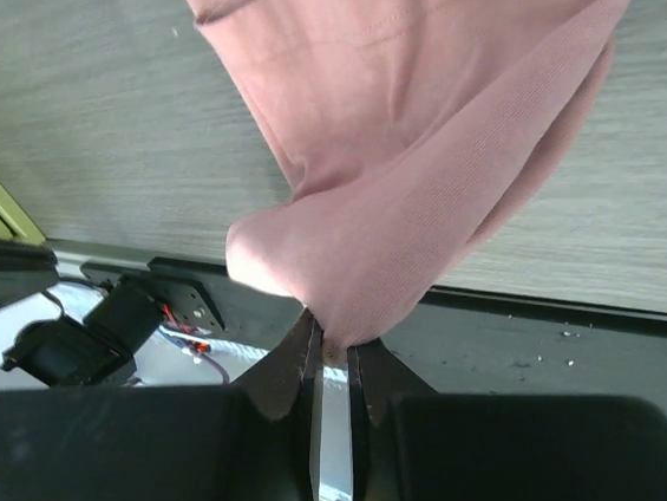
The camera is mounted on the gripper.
**What's the camera depth reading for pixel (230,195)?**
Roughly 32.8 cm from the viewpoint.

**What's the camera depth reading for pixel (439,339)?**
Roughly 32.4 cm from the viewpoint.

**What's the camera depth reading for pixel (50,174)?**
Roughly 43.4 cm from the viewpoint.

**What's the camera depth reading for pixel (274,394)?**
Roughly 7.9 cm from the viewpoint.

**What's the camera depth reading for pixel (145,365)?**
Roughly 69.4 cm from the viewpoint.

